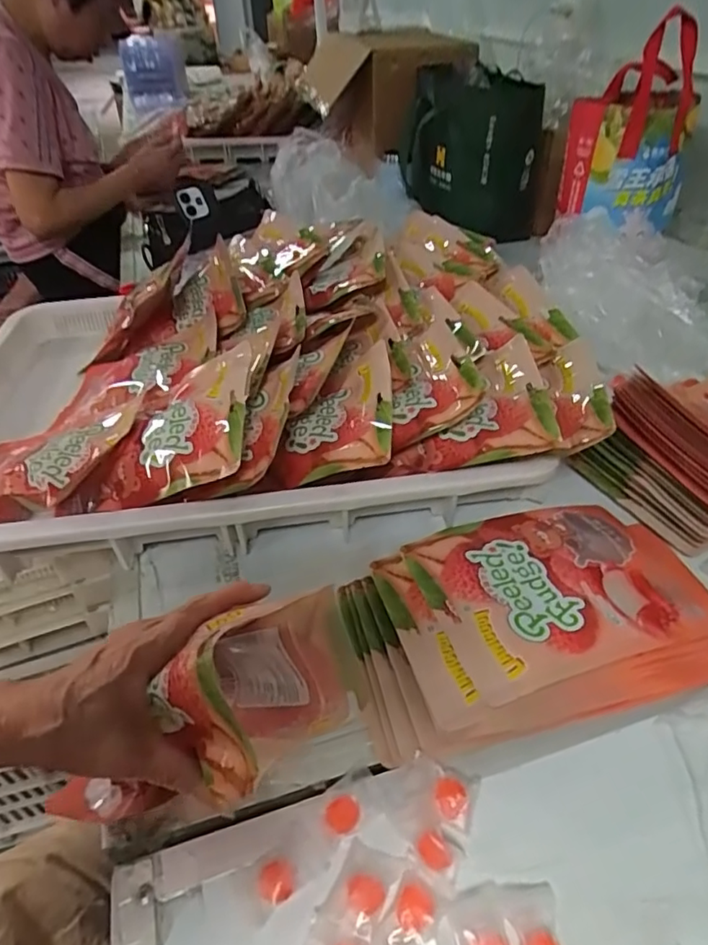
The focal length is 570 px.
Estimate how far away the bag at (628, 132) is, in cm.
82.0
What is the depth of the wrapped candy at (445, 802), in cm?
36.4
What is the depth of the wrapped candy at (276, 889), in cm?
33.6
